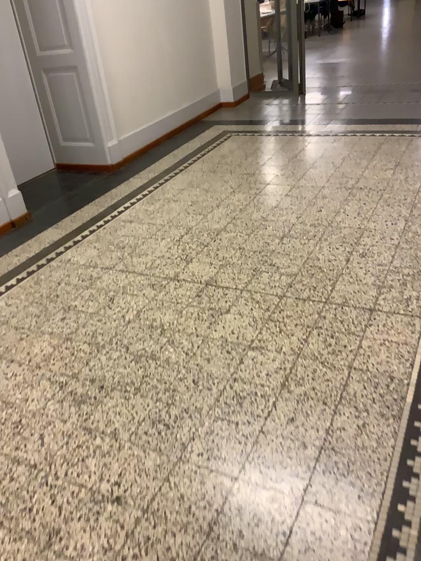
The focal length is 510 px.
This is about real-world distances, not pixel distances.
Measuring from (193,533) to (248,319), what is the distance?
3.38 feet

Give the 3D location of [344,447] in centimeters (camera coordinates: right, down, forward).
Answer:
(42, 52, 160)

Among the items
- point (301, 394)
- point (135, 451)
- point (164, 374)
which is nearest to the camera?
point (135, 451)

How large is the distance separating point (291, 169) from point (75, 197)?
1.71 m

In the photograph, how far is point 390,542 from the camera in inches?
52.1

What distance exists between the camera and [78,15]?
3963 mm

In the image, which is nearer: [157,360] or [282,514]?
[282,514]

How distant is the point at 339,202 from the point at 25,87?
2851mm

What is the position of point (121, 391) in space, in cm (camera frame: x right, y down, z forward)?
(-34, 42, 194)

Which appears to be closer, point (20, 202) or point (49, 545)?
point (49, 545)

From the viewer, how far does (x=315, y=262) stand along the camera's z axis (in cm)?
266

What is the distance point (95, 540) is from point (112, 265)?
5.57 feet

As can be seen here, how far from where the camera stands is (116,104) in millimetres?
4458

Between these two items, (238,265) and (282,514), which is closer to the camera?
(282,514)

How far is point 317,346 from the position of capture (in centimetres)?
205

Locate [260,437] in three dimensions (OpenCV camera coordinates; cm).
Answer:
(16, 51, 167)

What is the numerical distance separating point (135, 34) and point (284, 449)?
417 centimetres

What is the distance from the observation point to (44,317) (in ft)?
8.10

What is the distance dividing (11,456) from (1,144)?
2.97m

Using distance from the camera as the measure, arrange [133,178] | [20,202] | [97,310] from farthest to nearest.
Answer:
[133,178] > [20,202] > [97,310]

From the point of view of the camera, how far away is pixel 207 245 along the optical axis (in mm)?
2965

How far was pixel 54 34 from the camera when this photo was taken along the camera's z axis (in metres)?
4.05

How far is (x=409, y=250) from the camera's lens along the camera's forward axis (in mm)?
2640
